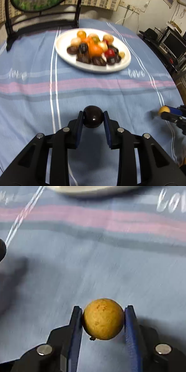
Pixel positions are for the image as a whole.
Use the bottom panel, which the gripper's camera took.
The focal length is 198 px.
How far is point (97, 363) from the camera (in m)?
0.149
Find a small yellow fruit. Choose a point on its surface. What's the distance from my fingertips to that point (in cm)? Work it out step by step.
Where the fingertips would meet: at (106, 316), depth ≈ 12.9 cm
Small yellow fruit: at (103, 319), depth ≈ 11.0 cm
Ahead = object depth − fingertip depth = 11.0 − 12.9 = -1.9 cm
Right of the fingertips ≈ -0.2 cm
Down from the fingertips ≈ -0.4 cm
Straight-line distance = √(ahead² + right² + down²) = √((-1.9)² + (-0.2)² + (-0.4)²) = 2.0 cm
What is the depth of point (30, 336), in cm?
18.3
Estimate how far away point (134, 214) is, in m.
0.224
